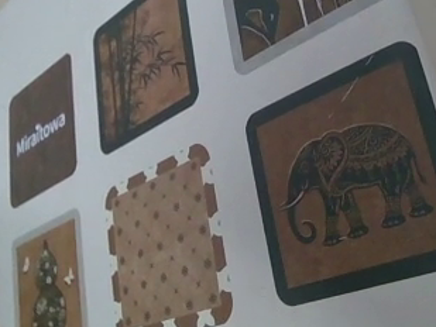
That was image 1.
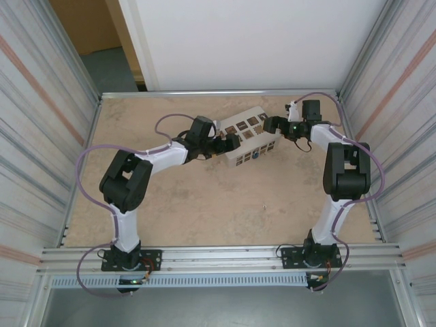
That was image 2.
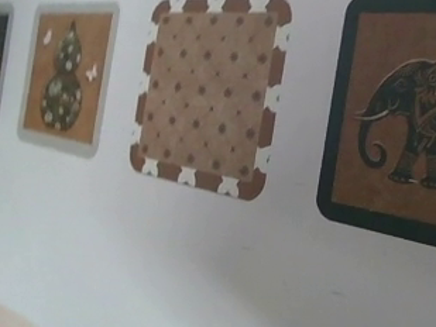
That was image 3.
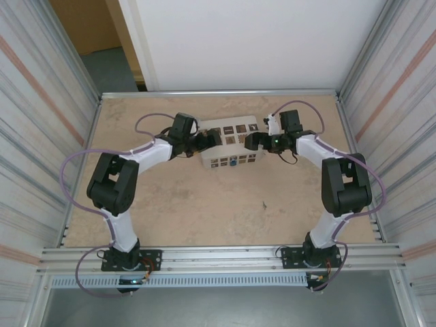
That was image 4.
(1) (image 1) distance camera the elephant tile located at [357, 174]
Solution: Approx. 9.6 centimetres.
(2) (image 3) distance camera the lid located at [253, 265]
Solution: Approx. 11.0 centimetres.
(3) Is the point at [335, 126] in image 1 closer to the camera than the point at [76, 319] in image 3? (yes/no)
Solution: Yes.
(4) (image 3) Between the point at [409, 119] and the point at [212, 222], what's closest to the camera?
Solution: The point at [409, 119].
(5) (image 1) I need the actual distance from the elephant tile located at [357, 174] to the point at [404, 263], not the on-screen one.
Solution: Approx. 1.7 centimetres.
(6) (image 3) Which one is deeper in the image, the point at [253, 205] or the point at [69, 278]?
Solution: The point at [69, 278].
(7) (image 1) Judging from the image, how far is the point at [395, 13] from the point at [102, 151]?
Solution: Approx. 8.8 centimetres.
